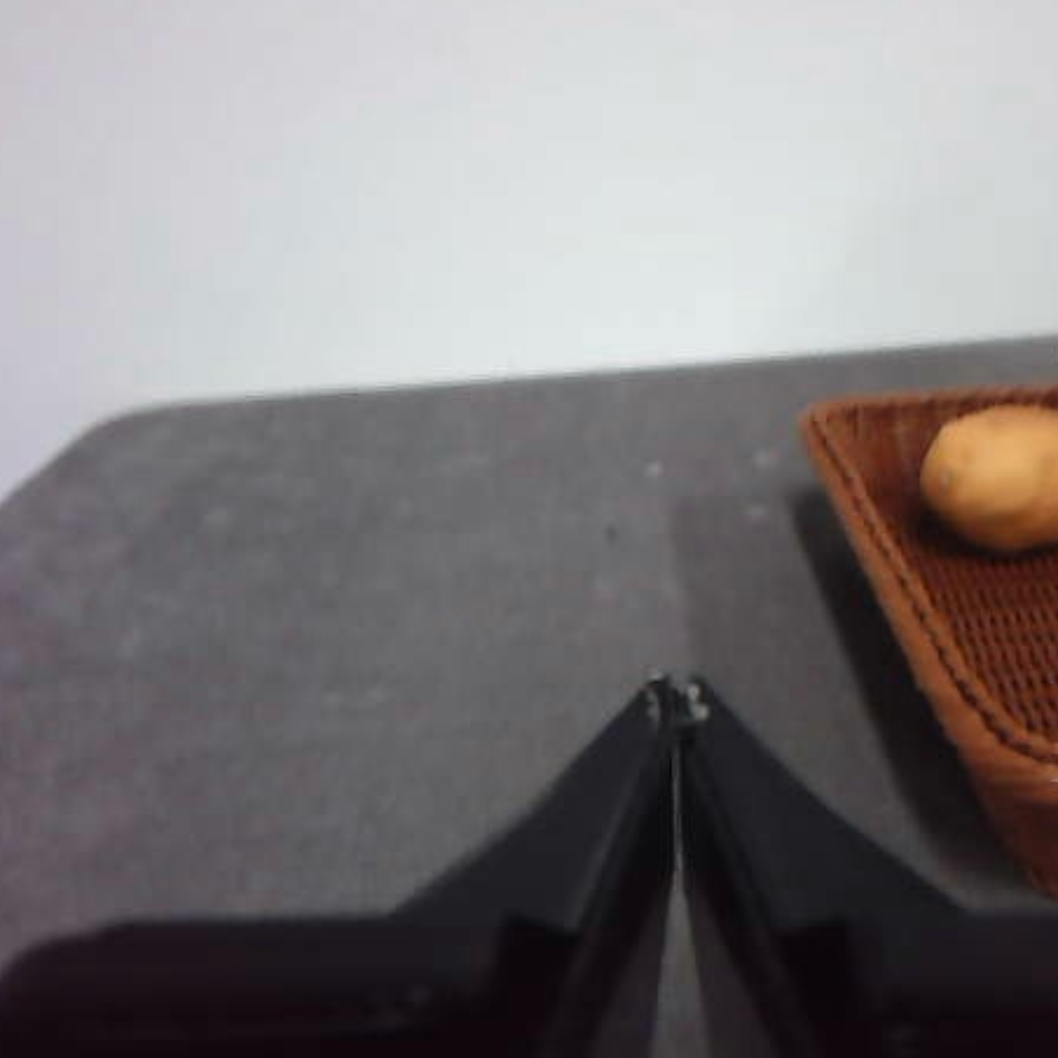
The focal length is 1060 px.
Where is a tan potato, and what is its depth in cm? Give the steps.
Pixel: (1014, 478)
Endpoints: (1015, 406), (1015, 551)
Apparent size = 551 - 406 = 145 px
Real size ≈ 6.4 cm
Depth = focal length * real size / apparent size = 1060 * 6.4 / 145 = 46.8 cm
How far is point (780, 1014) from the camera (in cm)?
7.4
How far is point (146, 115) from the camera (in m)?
0.675
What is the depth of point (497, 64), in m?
0.689
